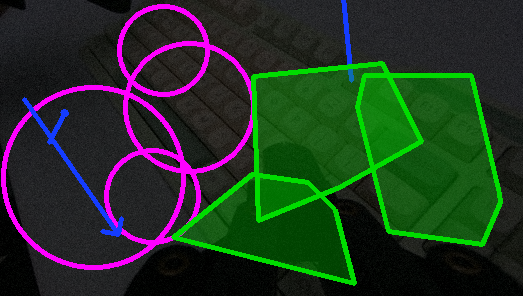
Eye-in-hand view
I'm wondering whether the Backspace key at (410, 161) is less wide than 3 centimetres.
yes
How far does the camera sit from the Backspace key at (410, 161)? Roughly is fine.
12 centimetres
